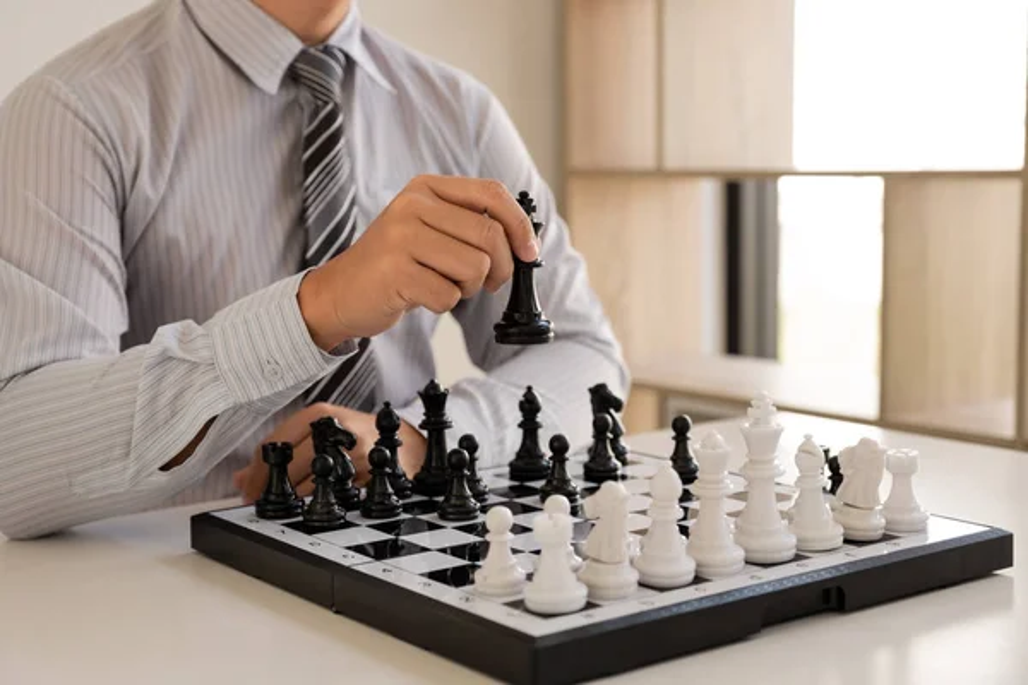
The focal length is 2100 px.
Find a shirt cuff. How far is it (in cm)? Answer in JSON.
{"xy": [269, 345], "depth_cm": 106.7}
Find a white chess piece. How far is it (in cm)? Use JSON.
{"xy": [761, 490], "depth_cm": 95.9}
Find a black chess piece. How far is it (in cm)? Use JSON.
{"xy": [525, 297], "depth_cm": 106.1}
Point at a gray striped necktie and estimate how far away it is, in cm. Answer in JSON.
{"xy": [331, 208], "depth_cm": 131.2}
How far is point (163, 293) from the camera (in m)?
1.30
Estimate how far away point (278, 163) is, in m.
1.32
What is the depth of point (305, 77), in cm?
132.0
